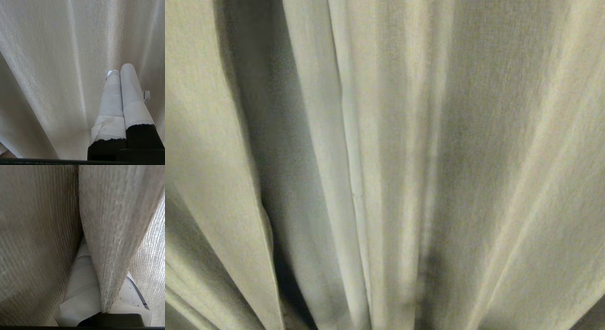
Report the point-to-point distance between the spot at pixel (114,38) and the spot at pixel (140,36). Answer in centimeters. Answer in JSON. Answer: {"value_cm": 2.6}
the depth at the curtain near (40,69) in centimeters? Answer in JSON. Answer: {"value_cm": 18.3}
does the spot at pixel (54,36) sit closer to the lens than the spot at pixel (46,104) does
Answer in JSON. Answer: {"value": true}
